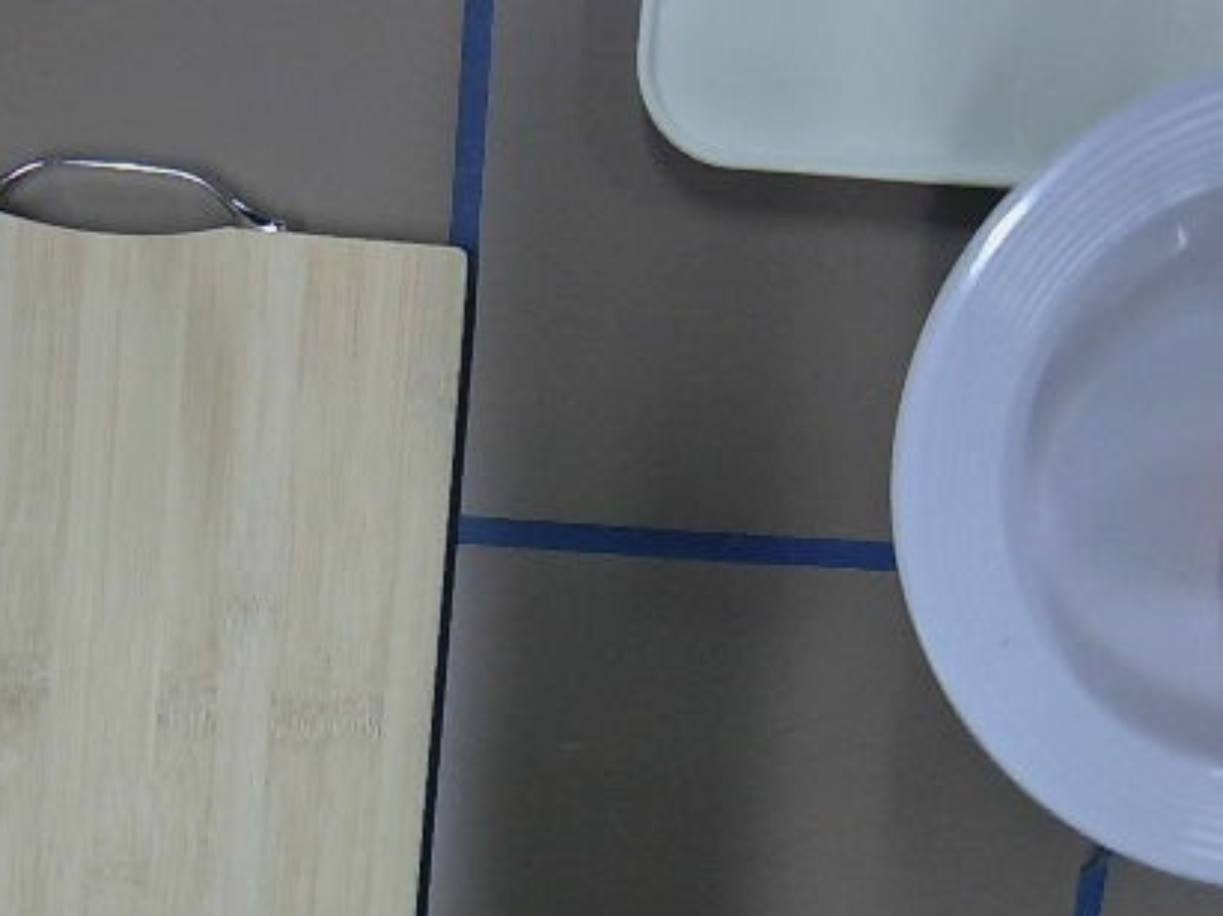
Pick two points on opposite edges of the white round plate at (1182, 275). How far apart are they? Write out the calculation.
Real span ≈ 22.9 cm
Edges: (1141, 102), (1141, 858)
Apparent span = 858 - 102 = 756 px
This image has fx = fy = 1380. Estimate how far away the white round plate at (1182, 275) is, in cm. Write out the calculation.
Depth = focal length * real span / apparent span = 1380 * 22.9 / 756 = 41.8 cm
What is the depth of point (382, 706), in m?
0.475
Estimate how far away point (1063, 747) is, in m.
0.433
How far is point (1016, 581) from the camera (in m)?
0.430
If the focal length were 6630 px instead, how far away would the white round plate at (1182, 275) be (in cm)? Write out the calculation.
Depth = focal length * real span / apparent span = 6630 * 22.9 / 756 = 200.8 cm
